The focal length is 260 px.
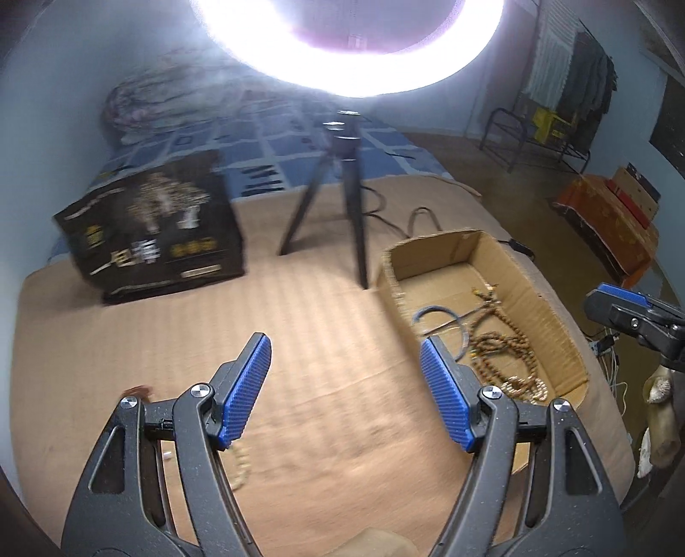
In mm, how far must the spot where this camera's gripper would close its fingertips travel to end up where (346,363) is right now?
142

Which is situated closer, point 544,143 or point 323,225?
point 323,225

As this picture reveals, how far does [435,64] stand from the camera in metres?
0.174

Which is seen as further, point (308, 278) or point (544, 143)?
point (544, 143)

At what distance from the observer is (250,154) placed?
566 millimetres

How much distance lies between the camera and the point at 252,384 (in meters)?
0.090

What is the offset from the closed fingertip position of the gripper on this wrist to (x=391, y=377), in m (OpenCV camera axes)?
(0.049, 0.075, 0.121)

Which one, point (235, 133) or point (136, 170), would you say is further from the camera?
point (235, 133)

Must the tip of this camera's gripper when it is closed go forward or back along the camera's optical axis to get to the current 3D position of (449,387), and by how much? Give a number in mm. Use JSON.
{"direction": "back", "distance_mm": 49}

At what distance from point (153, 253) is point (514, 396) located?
1.470 ft

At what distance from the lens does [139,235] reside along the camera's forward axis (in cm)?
23.9

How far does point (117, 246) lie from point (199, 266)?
117 mm

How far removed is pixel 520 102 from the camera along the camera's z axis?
1.183 m

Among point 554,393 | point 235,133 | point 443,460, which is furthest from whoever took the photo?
point 235,133

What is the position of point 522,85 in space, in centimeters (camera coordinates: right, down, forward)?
(114.3, -118.5, 107.5)

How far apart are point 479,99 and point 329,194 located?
1.916 metres

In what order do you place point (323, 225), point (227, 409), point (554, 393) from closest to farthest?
1. point (227, 409)
2. point (554, 393)
3. point (323, 225)

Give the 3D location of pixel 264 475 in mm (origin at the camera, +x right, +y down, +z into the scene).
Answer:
(-71, 184, 177)

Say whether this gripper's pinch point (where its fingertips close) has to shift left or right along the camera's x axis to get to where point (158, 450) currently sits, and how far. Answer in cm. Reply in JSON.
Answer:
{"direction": "left", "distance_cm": 6.2}

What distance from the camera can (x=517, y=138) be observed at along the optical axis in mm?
1289

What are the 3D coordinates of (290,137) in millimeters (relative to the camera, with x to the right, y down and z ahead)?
(-143, -359, 644)

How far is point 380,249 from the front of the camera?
1.215 ft

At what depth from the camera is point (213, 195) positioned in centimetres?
24.8

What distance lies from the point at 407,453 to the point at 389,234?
0.297 metres

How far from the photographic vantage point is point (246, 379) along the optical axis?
0.084 meters

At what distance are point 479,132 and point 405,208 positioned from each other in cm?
195.3

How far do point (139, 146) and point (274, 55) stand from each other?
2.792 feet
